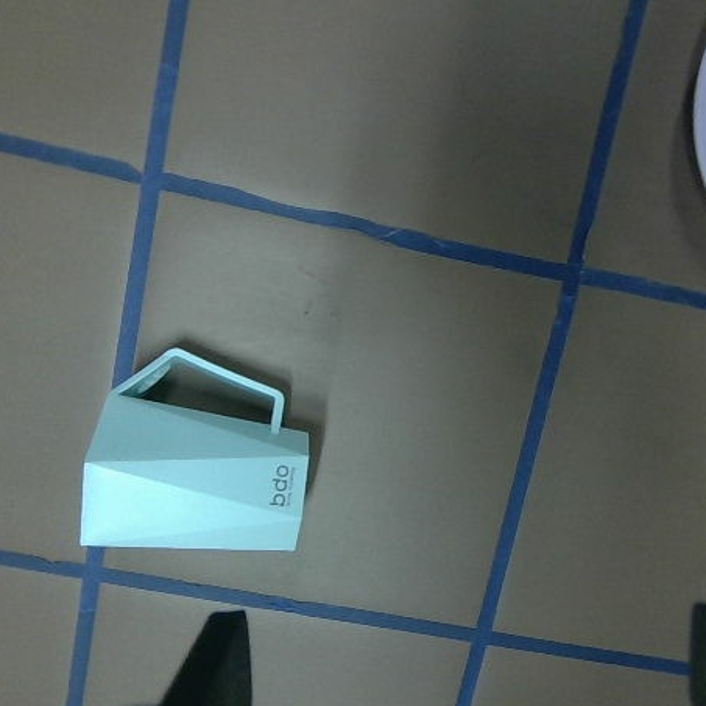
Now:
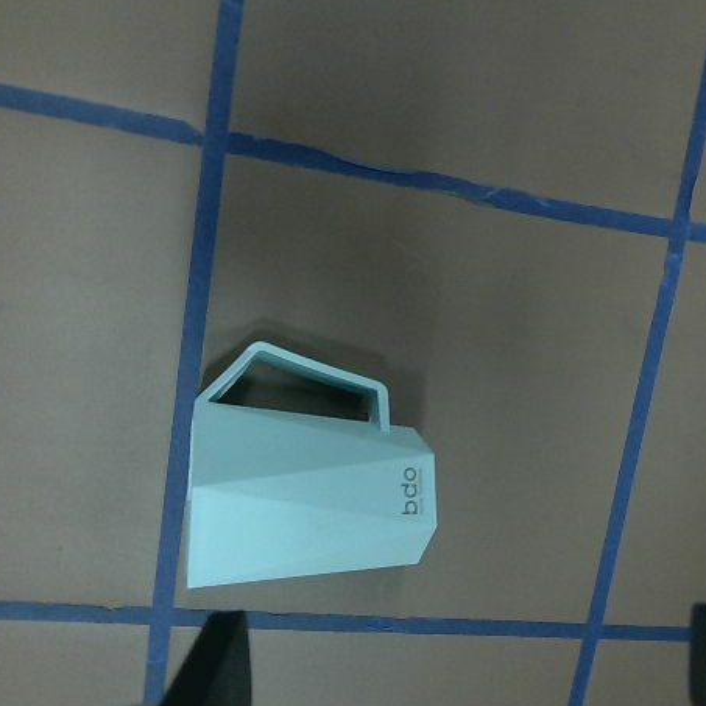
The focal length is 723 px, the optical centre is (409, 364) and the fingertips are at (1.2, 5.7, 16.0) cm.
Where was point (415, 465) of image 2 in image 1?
[288, 463]
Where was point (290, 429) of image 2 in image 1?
[184, 424]
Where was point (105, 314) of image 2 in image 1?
[54, 316]
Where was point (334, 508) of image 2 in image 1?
[209, 493]
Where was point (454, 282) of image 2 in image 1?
[357, 309]
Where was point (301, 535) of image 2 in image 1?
[179, 513]
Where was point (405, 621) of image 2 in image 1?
[304, 604]
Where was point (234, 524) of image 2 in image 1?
[119, 497]
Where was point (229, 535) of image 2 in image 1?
[116, 506]
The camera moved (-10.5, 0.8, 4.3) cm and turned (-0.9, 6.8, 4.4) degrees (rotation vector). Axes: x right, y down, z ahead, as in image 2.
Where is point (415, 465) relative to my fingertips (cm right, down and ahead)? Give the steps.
Same point in image 1: (288, 463)
Lens distortion: small
Corrected for the turn = (288, 463) rotated by (0.9, -6.8, -4.4) degrees = (206, 467)
Parallax in x = 206 - 415 = -209 px
Pixels from centre = 206 - 409 = -203 px
Depth = (focal length · move right - pixels from centre · move ahead) / parallax = (723 · (-10.5) - (-203) · 4.3) / (-209) = (-7591.5 - (-872.9)) / (-209) = -6718.6 / (-209) = 32.1 cm
Right of the camera = (x - centre x) · depth / focal length = (415 - 409) · 32.1 / 723 = 0.3 cm
Down from the camera = (y - centre y) · depth / focal length = (465 - 364) · 32.1 / 723 = 4.5 cm
Offset = (right, down, depth) - fingertips = (0.3, 4.5, 32.1) - (1.2, 5.7, 16.0) = (-0.9, -1.2, 16.1) cm
Would closing now pinch that exact spot? no
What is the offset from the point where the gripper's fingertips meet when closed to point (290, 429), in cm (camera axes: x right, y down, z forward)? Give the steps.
Same point in image 1: (184, 424)
Lens distortion: small
Corrected for the turn = (184, 424) rotated by (0.9, -6.8, -4.4) degrees = (91, 436)
Parallax in x = 91 - 290 = -199 px
Pixels from centre = 91 - 409 = -318 px
Depth = (focal length · move right - pixels from centre · move ahead) / parallax = (723 · (-10.5) - (-318) · 4.3) / (-199) = (-7591.5 - (-1367.4)) / (-199) = -6224.1 / (-199) = 31.3 cm
Right of the camera = (x - centre x) · depth / focal length = (290 - 409) · 31.3 / 723 = -5.2 cm
Down from the camera = (y - centre y) · depth / focal length = (429 - 364) · 31.3 / 723 = 2.8 cm
Offset = (right, down, depth) - fingertips = (-5.2, 2.8, 31.3) - (1.2, 5.7, 16.0) = (-6.4, -2.9, 15.3) cm
Would closing now pinch that exact spot? no
